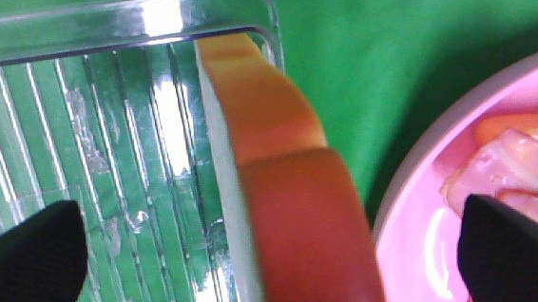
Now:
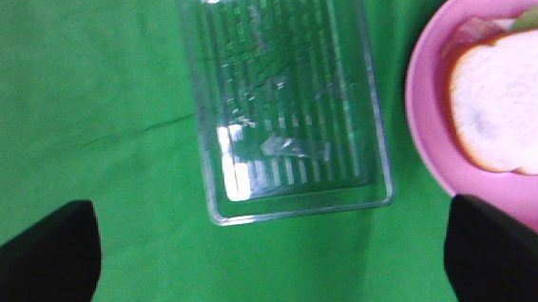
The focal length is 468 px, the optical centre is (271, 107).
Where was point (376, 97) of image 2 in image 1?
hidden
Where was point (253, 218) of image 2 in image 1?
out of view
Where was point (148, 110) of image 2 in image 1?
out of view
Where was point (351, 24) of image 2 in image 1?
hidden
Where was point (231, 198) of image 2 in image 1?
out of view
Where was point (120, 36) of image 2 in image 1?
out of view
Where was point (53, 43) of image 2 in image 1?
out of view
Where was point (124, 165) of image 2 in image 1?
out of view
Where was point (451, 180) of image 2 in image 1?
out of view
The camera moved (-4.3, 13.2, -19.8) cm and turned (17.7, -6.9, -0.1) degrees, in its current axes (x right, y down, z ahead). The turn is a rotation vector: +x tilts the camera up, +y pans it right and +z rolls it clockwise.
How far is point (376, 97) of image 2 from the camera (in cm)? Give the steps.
Match in image 1: hidden, so can't triangulate
Estimated depth: about 38.1 cm
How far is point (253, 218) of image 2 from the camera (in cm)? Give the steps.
Match in image 1: out of view, so can't triangulate
Estimated depth: about 38.6 cm
